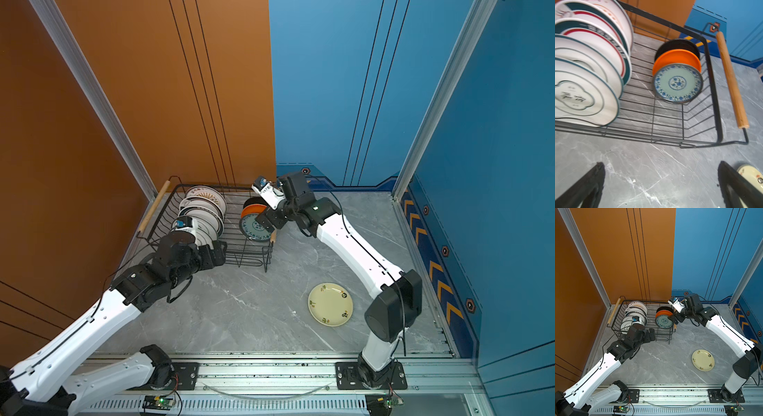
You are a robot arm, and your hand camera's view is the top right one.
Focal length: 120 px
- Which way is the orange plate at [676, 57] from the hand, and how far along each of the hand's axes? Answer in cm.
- Right: 4.5 centimeters / up: 4.5 centimeters / forward: 28.6 centimeters
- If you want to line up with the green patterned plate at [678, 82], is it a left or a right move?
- Right
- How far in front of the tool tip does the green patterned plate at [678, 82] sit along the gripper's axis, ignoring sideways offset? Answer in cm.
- 27.8 centimeters
